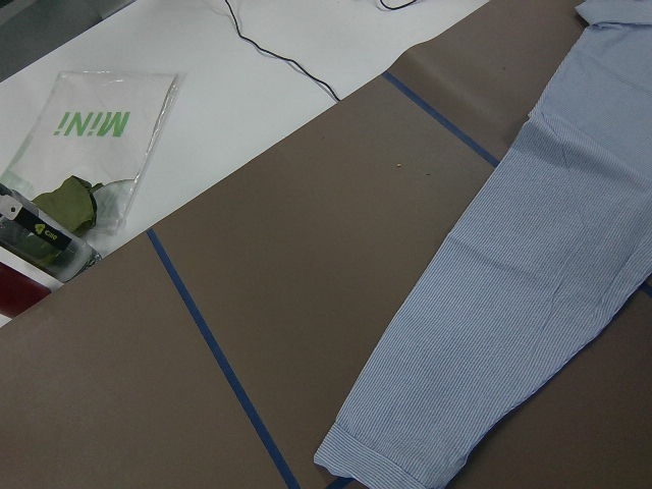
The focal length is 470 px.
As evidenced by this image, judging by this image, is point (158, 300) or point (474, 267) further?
point (158, 300)

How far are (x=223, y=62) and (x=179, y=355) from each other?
2.021ft

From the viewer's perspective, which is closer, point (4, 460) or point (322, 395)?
point (322, 395)

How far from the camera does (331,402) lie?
1.597 feet

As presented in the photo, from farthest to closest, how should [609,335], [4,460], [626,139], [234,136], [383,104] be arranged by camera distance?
[234,136]
[383,104]
[626,139]
[4,460]
[609,335]

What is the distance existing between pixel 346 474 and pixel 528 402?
0.186 metres

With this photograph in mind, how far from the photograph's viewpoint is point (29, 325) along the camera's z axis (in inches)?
23.63

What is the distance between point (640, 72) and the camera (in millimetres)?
602

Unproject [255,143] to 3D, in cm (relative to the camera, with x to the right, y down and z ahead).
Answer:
(-12.2, -17.8, 81.1)

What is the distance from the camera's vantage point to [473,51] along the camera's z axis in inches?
26.50

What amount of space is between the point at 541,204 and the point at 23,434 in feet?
2.118

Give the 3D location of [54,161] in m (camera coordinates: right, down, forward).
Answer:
(-0.504, -0.159, 0.875)

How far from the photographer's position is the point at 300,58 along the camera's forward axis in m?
0.888

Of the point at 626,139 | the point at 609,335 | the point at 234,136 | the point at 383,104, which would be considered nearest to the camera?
the point at 609,335

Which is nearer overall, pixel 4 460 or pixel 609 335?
pixel 609 335

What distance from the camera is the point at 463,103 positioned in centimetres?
63.4

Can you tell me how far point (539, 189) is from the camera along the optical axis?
554mm

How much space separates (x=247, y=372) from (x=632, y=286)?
0.412 m

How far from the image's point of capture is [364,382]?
0.491m

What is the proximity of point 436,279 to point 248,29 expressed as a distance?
70.0 cm

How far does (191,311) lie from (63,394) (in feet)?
0.565

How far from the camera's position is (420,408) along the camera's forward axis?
0.464 metres

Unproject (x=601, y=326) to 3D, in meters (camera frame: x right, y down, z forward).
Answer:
(0.274, 0.079, 0.471)
